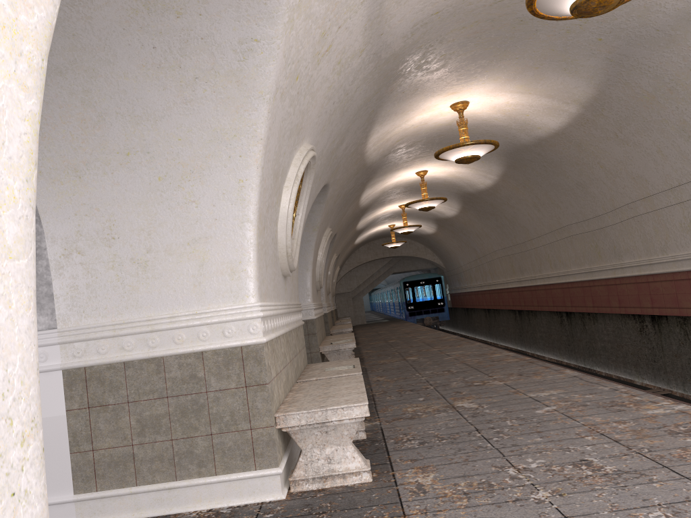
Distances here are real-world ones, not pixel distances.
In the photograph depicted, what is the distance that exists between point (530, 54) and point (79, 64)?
5929 mm

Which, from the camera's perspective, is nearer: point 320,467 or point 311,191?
point 320,467

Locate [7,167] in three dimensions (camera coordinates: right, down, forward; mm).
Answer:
(-581, -157, 1028)

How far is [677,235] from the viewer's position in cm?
888

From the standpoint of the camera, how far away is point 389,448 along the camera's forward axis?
461cm

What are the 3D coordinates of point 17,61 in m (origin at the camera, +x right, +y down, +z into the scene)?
(-0.58, -0.35, 1.06)

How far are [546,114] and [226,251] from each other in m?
7.24

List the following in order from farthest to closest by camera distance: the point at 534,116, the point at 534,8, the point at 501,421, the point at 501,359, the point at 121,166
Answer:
1. the point at 534,116
2. the point at 501,359
3. the point at 501,421
4. the point at 534,8
5. the point at 121,166

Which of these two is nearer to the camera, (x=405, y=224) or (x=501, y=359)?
(x=501, y=359)

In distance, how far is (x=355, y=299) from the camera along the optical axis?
30.8m

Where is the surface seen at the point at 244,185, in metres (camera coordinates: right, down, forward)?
(-0.64, -0.46, 3.79)

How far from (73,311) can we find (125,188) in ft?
2.83

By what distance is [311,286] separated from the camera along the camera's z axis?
9857mm

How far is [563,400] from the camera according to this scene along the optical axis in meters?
5.51

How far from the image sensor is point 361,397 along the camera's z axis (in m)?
4.06

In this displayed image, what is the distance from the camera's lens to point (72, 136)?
359 cm

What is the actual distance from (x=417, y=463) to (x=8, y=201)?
11.8 ft

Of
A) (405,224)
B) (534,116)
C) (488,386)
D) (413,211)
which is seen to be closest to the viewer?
(488,386)

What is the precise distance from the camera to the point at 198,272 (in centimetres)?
384

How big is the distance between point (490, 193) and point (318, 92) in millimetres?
10943

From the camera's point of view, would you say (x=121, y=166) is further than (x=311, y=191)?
No

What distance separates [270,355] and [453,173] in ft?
36.7

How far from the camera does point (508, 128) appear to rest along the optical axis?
1055 cm
